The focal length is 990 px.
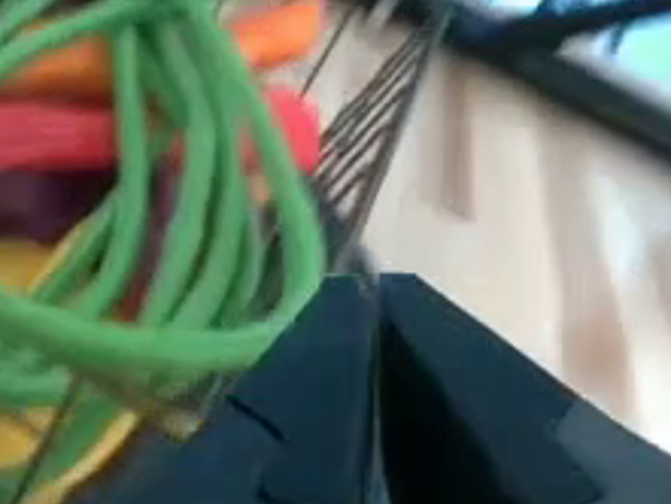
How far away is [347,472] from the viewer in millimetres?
66

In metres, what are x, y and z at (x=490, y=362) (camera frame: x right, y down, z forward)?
(0.013, 0.009, 0.084)

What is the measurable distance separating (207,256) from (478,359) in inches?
6.32

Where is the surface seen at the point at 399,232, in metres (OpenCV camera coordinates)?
(0.030, -0.011, 0.486)

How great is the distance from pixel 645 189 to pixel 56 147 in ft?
1.63

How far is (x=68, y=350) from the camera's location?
162 millimetres

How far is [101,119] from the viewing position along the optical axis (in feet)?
0.94

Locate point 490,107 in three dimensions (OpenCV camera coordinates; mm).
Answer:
(103, -98, 661)

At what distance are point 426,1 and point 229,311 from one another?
514 mm

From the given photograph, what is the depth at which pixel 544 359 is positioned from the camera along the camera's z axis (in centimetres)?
46.8

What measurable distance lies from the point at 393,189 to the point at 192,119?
0.26 m

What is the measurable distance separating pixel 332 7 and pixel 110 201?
1.399 ft

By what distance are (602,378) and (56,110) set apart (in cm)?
30.4

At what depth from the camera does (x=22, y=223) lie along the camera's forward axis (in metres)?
0.28

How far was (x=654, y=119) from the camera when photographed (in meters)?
0.75

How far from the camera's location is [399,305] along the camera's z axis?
0.10m

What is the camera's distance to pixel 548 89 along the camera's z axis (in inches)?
28.81

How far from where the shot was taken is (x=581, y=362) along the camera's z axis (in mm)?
480
